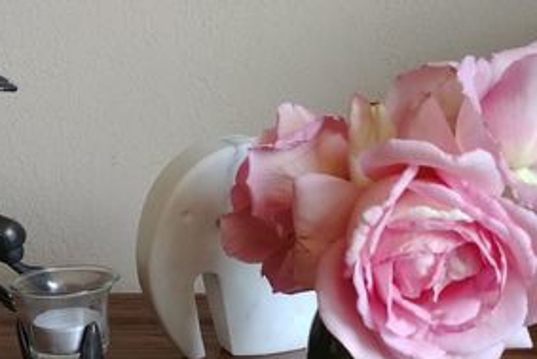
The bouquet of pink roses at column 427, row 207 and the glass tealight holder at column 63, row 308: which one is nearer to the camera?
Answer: bouquet of pink roses
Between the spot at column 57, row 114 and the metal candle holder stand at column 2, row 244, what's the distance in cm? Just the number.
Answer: 33.4
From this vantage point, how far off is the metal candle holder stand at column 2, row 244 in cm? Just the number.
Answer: 91.7
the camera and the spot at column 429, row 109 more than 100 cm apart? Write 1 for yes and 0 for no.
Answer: 0
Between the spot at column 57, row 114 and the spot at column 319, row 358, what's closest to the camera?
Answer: spot at column 319, row 358
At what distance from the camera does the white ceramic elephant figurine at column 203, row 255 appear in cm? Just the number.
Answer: 98.9
